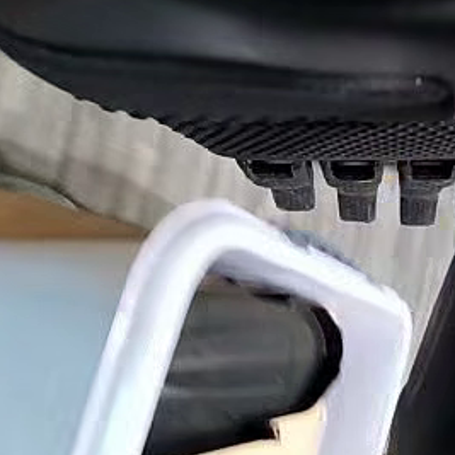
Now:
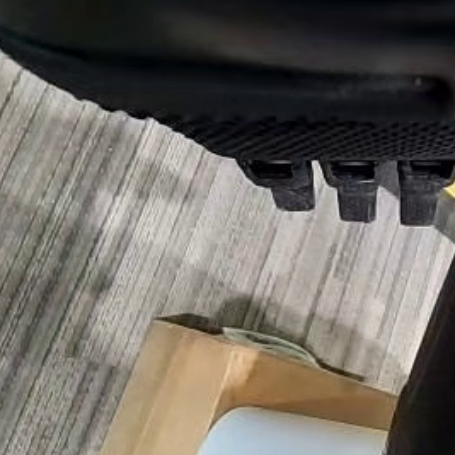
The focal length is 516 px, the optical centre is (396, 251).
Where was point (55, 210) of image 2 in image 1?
out of view
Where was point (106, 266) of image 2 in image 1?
out of view
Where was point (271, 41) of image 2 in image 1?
on the gripper
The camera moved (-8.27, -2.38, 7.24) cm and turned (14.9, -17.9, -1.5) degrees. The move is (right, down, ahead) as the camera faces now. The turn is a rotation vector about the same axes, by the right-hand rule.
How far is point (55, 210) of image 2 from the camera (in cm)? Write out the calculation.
Match in image 1: out of view, so can't triangulate
Depth by eye ≈ 48.3 cm
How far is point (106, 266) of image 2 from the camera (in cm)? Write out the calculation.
Match in image 1: out of view, so can't triangulate
Depth by eye ≈ 51.7 cm
